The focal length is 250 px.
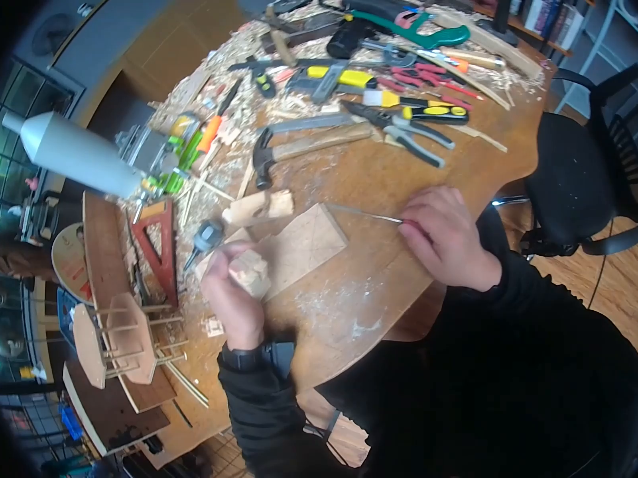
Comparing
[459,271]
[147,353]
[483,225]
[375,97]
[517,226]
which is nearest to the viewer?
[459,271]

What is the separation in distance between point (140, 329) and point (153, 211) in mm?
237

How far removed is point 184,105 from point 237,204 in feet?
1.17

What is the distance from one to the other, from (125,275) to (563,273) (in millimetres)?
1669

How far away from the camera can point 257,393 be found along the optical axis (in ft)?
0.87

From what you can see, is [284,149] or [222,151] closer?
[284,149]

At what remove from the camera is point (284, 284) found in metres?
0.33

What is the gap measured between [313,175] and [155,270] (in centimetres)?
36.3

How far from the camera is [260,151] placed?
0.37 metres

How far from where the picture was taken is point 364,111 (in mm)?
332

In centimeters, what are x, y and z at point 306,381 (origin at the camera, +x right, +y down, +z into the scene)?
(-2.1, 20.6, 31.2)

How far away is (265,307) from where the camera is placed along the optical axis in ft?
1.13

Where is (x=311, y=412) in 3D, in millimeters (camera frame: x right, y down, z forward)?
(-52, 860, 993)

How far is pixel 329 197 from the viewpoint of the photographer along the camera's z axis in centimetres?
34.6

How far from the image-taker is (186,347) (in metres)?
0.37

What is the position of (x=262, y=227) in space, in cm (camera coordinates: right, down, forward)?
(-8.5, -1.8, 36.2)

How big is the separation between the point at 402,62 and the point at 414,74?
0.125ft

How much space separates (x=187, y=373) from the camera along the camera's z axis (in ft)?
1.19

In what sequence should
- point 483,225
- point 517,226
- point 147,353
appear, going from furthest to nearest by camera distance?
point 517,226 → point 483,225 → point 147,353

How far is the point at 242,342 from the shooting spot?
0.861 feet

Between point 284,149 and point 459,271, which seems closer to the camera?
point 459,271

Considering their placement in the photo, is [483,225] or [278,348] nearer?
[278,348]

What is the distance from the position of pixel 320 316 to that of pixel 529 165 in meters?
0.40
